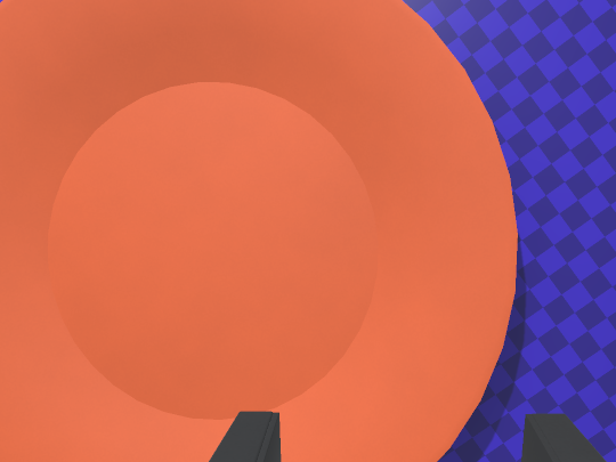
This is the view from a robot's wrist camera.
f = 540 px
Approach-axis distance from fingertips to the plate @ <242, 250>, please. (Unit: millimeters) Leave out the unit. 81
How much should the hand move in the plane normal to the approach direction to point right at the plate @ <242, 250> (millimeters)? left by 58, up by 34
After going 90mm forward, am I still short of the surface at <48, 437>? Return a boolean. false
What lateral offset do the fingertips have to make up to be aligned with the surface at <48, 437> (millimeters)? left by 133
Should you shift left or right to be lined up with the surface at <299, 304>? left
